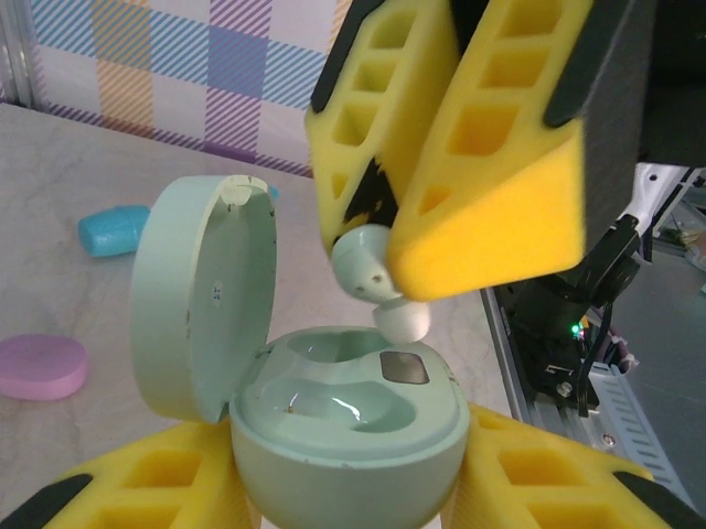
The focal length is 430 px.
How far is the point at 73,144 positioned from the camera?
0.582 metres

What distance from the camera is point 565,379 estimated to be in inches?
15.98

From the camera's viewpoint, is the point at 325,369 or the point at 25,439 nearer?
the point at 325,369

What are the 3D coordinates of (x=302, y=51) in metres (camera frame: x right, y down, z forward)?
(-0.065, -0.317, 0.635)

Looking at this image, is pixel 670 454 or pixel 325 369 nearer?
pixel 325 369

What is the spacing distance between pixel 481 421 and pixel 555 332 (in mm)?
404

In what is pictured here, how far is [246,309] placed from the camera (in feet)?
0.282

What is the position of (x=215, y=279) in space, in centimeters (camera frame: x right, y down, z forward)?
(-2.2, 0.2, 7.2)

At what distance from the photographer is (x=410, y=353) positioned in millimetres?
87

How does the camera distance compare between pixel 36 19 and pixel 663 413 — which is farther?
pixel 36 19

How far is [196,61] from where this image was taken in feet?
2.154

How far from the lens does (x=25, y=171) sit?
0.505 meters

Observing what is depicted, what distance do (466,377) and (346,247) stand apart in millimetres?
347

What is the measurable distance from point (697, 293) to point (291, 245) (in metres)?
0.594

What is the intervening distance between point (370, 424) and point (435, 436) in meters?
0.011

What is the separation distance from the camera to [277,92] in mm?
671

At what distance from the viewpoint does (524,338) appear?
44.2cm
